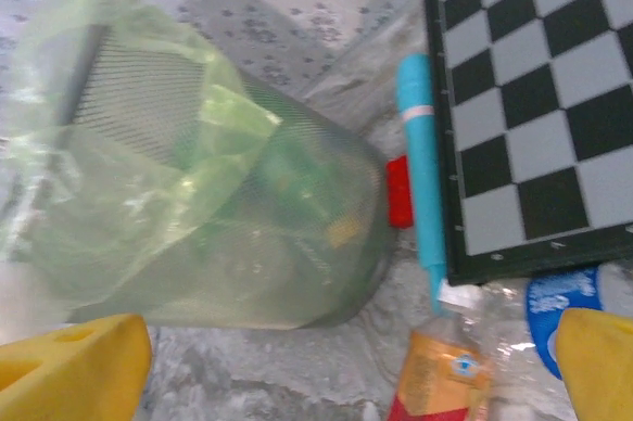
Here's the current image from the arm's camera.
Say the move that gets the fingers lined up with the orange-and-red labelled bottle @ x=445, y=378. Give it in centimetres. -> In its own frame, the gripper should go toward the orange-and-red labelled bottle @ x=445, y=378 by 5.9 centimeters to the right and 15.5 centimeters down.
The gripper must shift which way to line up with the teal tube @ x=418, y=171, left or right? -> From the hand's current position, the teal tube @ x=418, y=171 is to the right.
Camera-to-small red block @ x=399, y=191 range (centimetres)? -> From the viewpoint of this photo, the small red block @ x=399, y=191 is 38.7 centimeters away.
For the bin @ x=195, y=204, what's the left/right correction for the gripper (centimetres)? -> Compared with the fingertips, the bin @ x=195, y=204 sits off to the side by 9.5 centimeters to the left.
What's the sideways correction so the jaws line up with the small red block @ x=399, y=191 (centimetres)? -> The arm's lateral step to align the jaws with the small red block @ x=399, y=191 is 4.6 centimeters to the right.
Approach-axis distance from fingertips to the orange-and-red labelled bottle @ x=445, y=378, please. Give it in centimetres. -> Along the tool axis, the orange-and-red labelled bottle @ x=445, y=378 sits beyond the tool tip by 11.2 centimeters.
